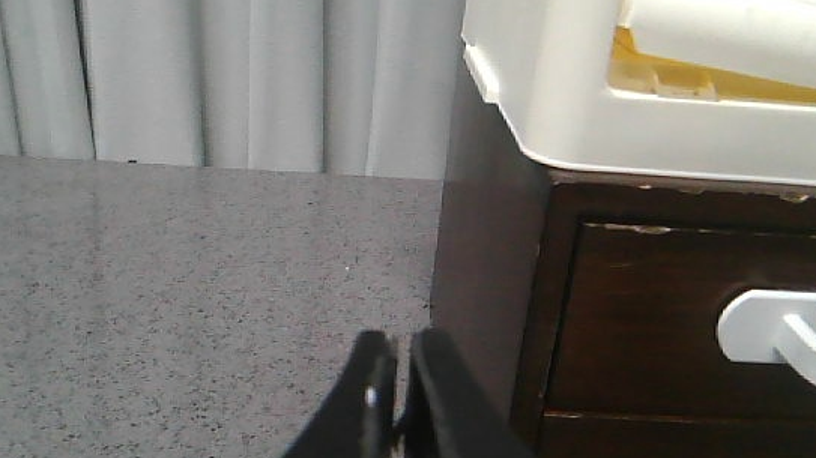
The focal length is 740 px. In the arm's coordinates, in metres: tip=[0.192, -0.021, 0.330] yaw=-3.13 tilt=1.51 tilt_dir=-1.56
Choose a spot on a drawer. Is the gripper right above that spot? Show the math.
Drawer: at (648, 286)
Spot straight below the gripper: below the picture
Gap right in the picture ≈ 0.094 m
Gap up in the picture ≈ 0.134 m
Picture right, in the arm's axes = (cos(yaw), sin(yaw)) = (cos(-3.13), sin(-3.13)) = (-1.000, -0.012)
Picture up, in the arm's axes = (-sin(yaw), cos(yaw)) = (0.012, -1.000)
Move = gap right × picture right + gap up × picture up = 0.094 × (-1.000, -0.012) + 0.134 × (0.012, -1.000) = (-0.092, -0.135) m
Goal = tip + move = (0.192, -0.021) + (-0.092, -0.135) = (0.100, -0.156) m
Length of the move = √((-0.092)² + (-0.135)²) = 0.163 m
Lined up (within 0.02 m)? 0.163 ≥ 0.02, so no
